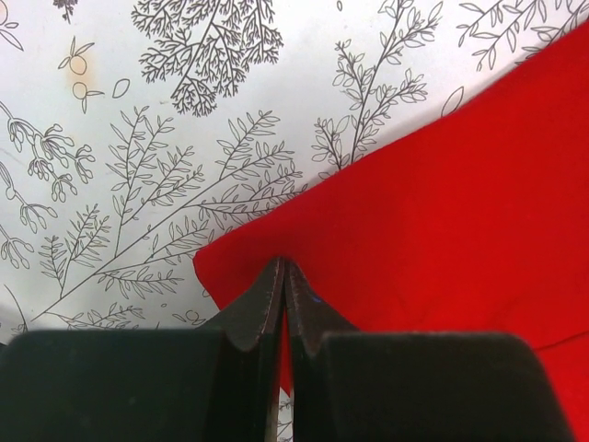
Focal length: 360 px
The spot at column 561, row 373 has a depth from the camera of 6 in.
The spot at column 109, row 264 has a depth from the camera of 6 in.
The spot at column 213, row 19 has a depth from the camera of 5 in.
